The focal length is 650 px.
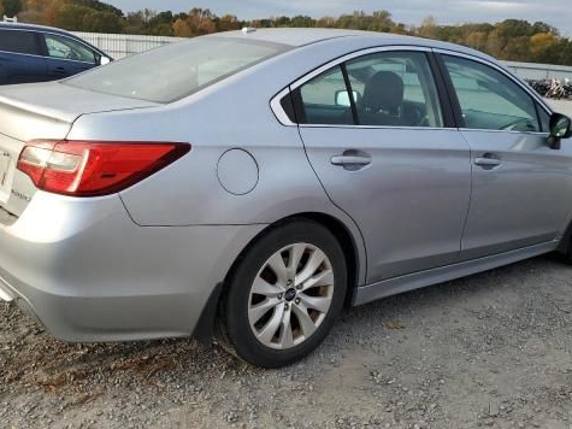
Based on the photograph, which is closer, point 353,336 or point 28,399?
point 28,399

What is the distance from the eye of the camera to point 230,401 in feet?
9.40

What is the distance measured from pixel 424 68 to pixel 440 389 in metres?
1.79

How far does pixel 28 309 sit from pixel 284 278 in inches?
42.7

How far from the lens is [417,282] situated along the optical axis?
12.0 feet

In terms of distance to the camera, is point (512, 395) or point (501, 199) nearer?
point (512, 395)

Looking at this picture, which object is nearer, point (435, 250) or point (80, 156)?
point (80, 156)

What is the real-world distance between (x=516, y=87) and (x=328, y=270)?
2056 mm

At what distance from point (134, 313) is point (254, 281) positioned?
54cm

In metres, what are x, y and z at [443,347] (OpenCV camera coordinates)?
(0.85, 0.72, 3.49)

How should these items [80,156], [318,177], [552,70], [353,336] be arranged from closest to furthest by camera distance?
[80,156]
[318,177]
[353,336]
[552,70]

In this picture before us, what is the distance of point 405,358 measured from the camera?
3.35m

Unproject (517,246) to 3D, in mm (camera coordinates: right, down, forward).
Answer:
(1521, 210, 4236)

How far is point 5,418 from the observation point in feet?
8.69

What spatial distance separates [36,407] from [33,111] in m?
1.22

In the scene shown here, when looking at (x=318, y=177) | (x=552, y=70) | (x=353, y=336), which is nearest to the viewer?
(x=318, y=177)

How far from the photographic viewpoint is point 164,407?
2.80m

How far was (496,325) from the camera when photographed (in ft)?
12.5

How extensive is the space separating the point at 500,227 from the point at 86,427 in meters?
2.64

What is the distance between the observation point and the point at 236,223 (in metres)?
2.72

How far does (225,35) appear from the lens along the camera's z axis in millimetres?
3811

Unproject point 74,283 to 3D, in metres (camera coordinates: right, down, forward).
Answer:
(-0.80, 0.26, 2.52)

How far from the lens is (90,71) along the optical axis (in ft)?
12.5
